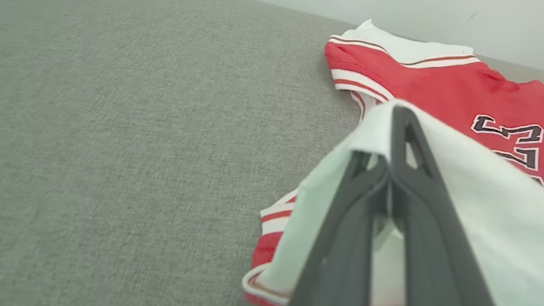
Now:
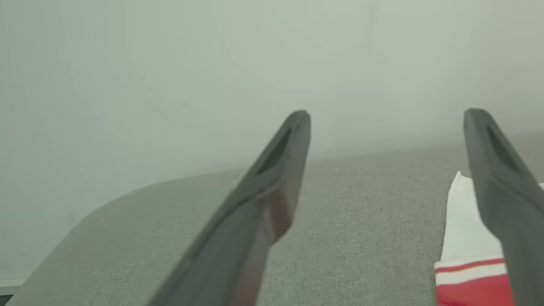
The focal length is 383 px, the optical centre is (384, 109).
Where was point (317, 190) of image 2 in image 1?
[224, 7]
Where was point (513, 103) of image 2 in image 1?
[430, 22]
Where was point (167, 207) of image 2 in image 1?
out of view
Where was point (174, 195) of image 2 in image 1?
out of view
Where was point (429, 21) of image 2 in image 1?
out of view
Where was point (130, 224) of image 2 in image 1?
out of view
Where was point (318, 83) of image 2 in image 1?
out of view
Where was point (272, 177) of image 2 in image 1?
on the gripper
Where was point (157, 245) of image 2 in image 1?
out of view
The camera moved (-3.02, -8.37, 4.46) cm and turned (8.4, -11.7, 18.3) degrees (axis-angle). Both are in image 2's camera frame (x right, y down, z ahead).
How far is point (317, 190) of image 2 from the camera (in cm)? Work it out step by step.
Match in image 1: (224, 7)
Lens distortion: small
Without the rotation = (224, 7) rotated by (-8.4, 11.7, -18.3) degrees = (298, 108)
Shift in y = 108 - 190 = -82 px
Pixels from centre = 108 - 109 = -1 px
Depth = (focal length * move down - pixels from centre * move ahead) / shift = (383 * (-8.37) - (-1) * 4.46) / (-82) = (-3205.71 - (-4.46)) / (-82) = -3201.25 / (-82) = 39.0 cm
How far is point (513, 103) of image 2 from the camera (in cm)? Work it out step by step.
Match in image 1: (430, 22)
Lens distortion: small
Without the rotation = (430, 22) rotated by (-8.4, 11.7, -18.3) degrees = (487, 54)
Shift in y = 54 - 103 = -49 px
Pixels from centre = 54 - 109 = -55 px
Depth = (focal length * move down - pixels from centre * move ahead) / shift = (383 * (-8.37) - (-55) * 4.46) / (-49) = (-3205.71 - (-245.3)) / (-49) = -2960.41 / (-49) = 60.4 cm
